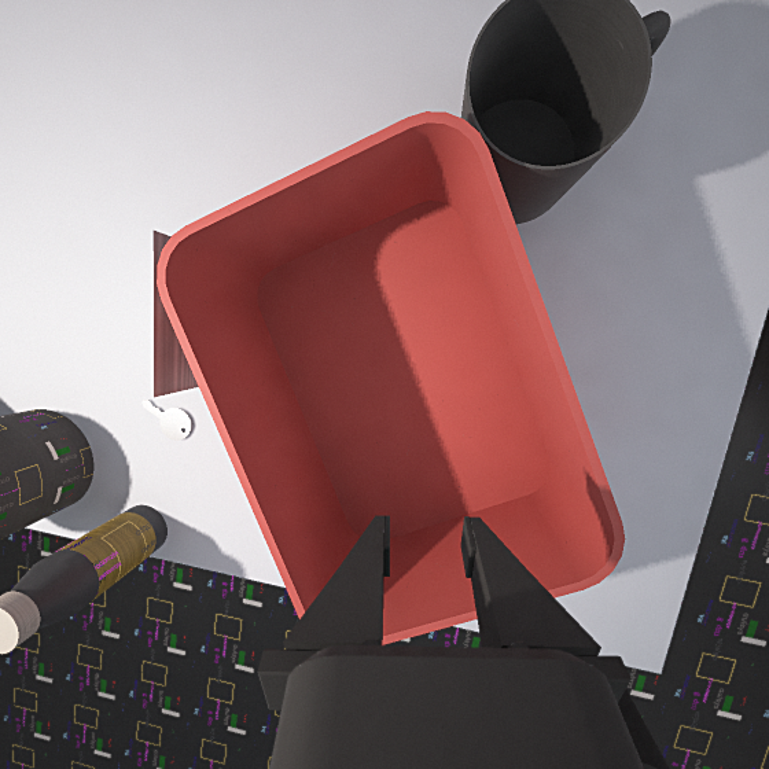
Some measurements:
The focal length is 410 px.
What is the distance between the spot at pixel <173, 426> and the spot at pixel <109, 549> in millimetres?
97 millimetres
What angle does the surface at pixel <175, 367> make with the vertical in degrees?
0°
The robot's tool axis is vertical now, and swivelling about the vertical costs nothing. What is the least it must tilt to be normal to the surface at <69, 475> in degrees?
89°
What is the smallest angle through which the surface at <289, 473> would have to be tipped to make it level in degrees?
90°
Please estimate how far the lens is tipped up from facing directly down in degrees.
10°
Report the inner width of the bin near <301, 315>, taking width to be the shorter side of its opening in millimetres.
163 millimetres
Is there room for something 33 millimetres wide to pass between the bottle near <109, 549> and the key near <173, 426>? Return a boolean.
true
